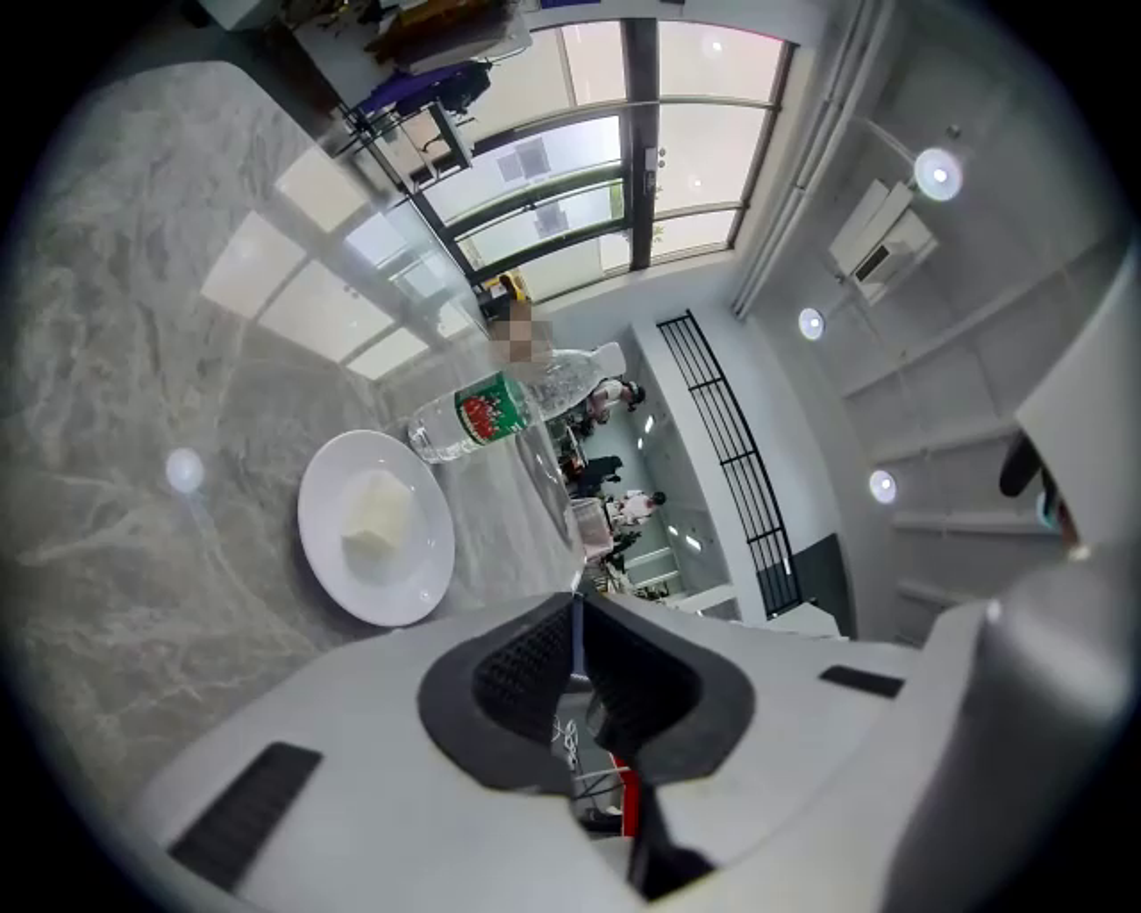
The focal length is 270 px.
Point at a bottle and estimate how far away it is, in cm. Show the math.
Position in the image: (489, 411)
Opposite edges: (504, 371), (527, 425)
Size in the image = √((527 − 504)² + (425 − 371)²) = 59 px
Physical size ≈ 5.7 cm
Depth = focal length × physical size ÷ size in the image = 270 × 5.7 ÷ 59 = 26.1 cm
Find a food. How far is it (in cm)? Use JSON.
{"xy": [375, 528], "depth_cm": 18.3}
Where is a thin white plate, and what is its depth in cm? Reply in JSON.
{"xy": [389, 591], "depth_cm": 17.6}
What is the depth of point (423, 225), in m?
2.16
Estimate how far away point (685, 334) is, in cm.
490.0
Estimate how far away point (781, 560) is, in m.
4.11
